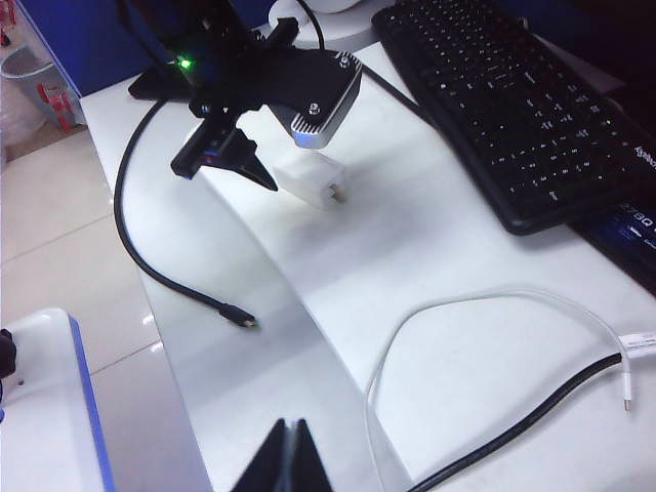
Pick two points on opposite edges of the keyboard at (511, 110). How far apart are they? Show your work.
True size ≈ 15.4 cm
Opposite edges: (454, 151), (571, 69)
Apparent size = √((571 − 454)² + (151 − 69)²) = 143 px
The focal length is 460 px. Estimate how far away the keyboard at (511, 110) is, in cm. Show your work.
Depth = focal length × true size ÷ apparent size = 460 × 15.4 ÷ 143 = 49.5 cm
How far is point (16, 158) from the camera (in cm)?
211.5
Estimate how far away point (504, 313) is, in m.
0.381
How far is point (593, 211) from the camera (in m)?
0.392
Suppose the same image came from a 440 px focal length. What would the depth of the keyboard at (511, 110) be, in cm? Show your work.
Depth = focal length × true size ÷ apparent size = 440 × 15.4 ÷ 143 = 47.4 cm
